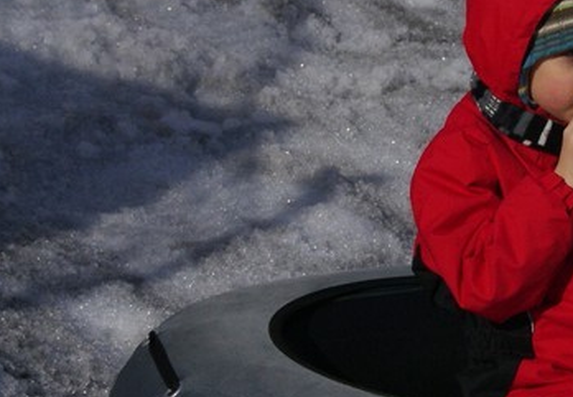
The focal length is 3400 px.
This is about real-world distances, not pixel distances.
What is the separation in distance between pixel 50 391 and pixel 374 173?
3057 millimetres

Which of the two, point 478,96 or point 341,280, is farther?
point 341,280

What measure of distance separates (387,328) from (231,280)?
248 cm

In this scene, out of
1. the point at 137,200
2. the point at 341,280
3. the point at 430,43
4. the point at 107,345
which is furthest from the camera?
the point at 430,43

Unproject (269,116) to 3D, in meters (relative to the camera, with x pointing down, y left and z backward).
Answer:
(-0.29, 0.06, -12.15)

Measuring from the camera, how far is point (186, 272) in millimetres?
9980

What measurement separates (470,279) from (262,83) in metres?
6.47

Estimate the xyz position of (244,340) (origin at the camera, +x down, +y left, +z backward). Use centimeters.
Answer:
(29, 9, -698)

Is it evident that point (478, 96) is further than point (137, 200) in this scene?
No

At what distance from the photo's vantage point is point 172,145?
37.8 feet

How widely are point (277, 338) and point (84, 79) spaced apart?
197 inches

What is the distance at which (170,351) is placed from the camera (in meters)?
7.09

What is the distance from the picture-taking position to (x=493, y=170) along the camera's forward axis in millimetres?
6297

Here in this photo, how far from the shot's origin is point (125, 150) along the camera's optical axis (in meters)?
11.4

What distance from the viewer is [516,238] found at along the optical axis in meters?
5.93

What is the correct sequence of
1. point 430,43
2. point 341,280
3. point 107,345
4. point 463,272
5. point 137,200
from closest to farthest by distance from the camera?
point 463,272, point 341,280, point 107,345, point 137,200, point 430,43

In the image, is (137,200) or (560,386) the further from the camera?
(137,200)

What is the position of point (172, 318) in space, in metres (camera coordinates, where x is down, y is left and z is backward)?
(0.26, 0.25, -7.46)

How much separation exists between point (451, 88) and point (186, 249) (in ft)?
8.82

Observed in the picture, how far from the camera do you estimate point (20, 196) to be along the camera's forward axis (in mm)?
10604

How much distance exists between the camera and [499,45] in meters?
6.20

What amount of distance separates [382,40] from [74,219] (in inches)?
123

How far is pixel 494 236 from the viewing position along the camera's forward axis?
6027mm
